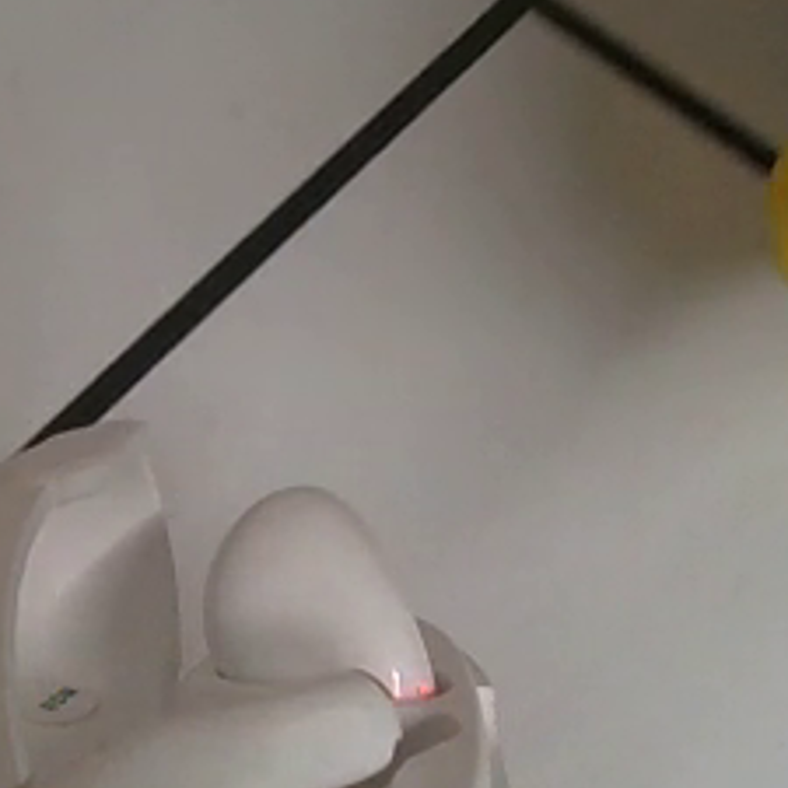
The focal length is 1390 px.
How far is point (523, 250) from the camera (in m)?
0.16
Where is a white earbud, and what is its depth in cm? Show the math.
Position in the image: (299, 600)
Opposite edges: (210, 577), (401, 598)
Span in the image = √((401 − 210)² + (598 − 577)²) = 192 px
Physical span ≈ 1.2 cm
Depth = focal length × physical span ÷ span in the image = 1390 × 1.2 ÷ 192 = 8.7 cm
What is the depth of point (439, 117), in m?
0.17
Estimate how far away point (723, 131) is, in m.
0.17
